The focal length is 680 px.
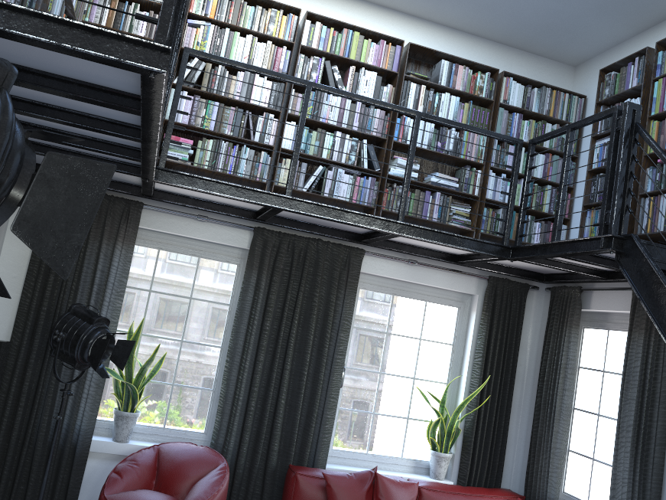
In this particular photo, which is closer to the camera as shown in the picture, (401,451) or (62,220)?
(62,220)

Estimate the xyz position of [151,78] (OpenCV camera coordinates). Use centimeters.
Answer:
(-62, -58, 229)

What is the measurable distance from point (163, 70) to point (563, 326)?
440 centimetres

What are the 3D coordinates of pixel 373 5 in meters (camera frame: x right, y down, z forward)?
(0.35, -2.13, 5.87)

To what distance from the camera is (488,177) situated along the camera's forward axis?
18.9ft

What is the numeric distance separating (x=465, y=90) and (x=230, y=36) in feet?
6.63

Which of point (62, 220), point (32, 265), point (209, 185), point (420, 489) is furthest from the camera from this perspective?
point (420, 489)

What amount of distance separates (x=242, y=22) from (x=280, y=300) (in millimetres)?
2203

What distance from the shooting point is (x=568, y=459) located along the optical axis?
5600 mm

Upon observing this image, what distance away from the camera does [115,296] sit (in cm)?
505

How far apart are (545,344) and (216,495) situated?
9.90ft

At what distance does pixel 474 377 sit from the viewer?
5840 mm

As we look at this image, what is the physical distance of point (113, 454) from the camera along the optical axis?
5092 millimetres

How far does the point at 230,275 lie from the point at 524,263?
245 centimetres

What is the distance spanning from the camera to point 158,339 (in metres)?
5.36

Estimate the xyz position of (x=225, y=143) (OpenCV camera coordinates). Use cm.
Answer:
(-82, -81, 517)

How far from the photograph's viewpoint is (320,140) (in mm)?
5398

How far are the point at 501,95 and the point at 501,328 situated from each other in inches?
80.0

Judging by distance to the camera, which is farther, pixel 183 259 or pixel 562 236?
pixel 562 236

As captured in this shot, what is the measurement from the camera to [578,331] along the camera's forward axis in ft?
18.0

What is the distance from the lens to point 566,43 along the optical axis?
5946 mm

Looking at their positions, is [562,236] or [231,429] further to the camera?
[562,236]

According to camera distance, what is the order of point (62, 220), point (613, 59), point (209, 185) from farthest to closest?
point (613, 59) → point (209, 185) → point (62, 220)
